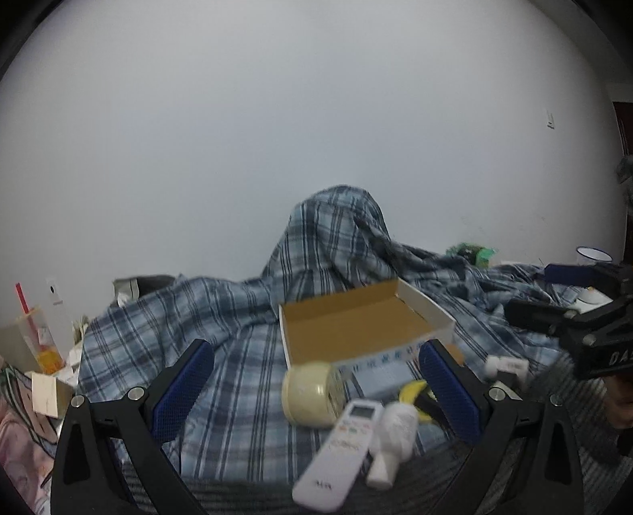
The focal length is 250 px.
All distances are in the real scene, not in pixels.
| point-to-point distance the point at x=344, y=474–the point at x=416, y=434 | 9.6 cm |
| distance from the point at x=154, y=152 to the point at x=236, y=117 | 22.5 cm |
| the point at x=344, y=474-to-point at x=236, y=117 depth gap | 35.7 cm |
